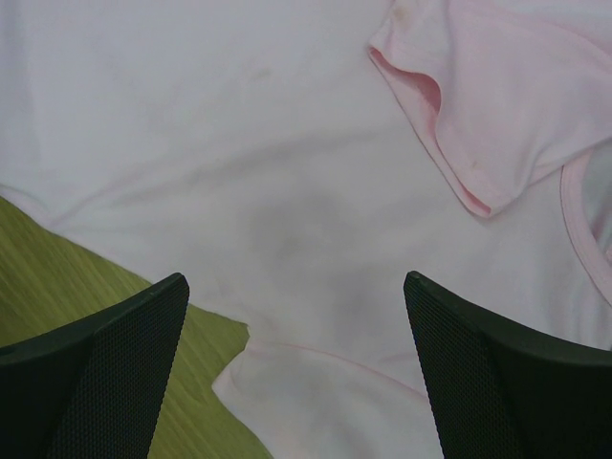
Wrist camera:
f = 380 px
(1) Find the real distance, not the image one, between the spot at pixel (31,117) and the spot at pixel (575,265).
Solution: It comes to 41.2cm.
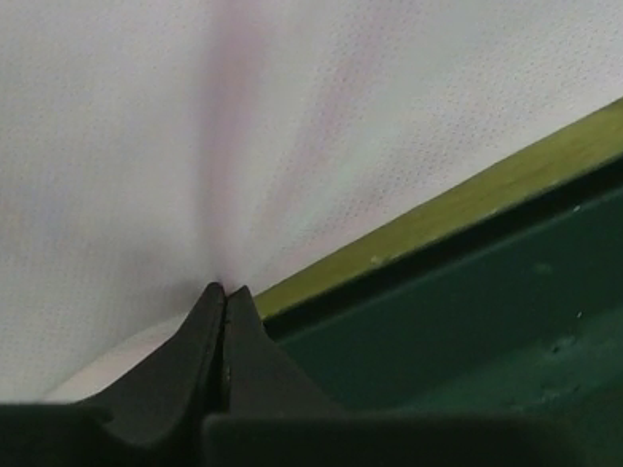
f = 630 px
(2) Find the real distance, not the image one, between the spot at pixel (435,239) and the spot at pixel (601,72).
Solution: It comes to 5.2cm.
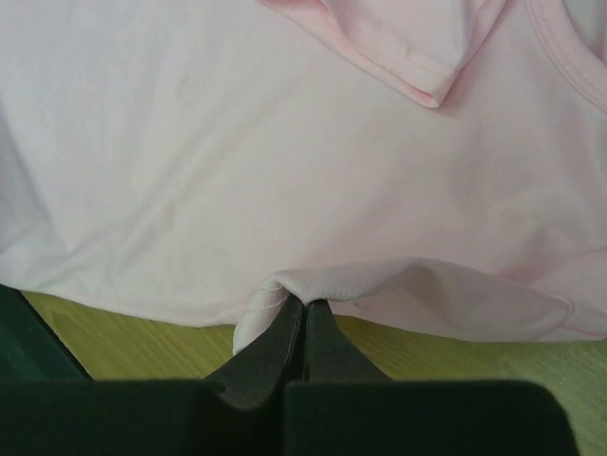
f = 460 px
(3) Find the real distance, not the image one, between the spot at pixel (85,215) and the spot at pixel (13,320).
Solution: It comes to 16.3cm.
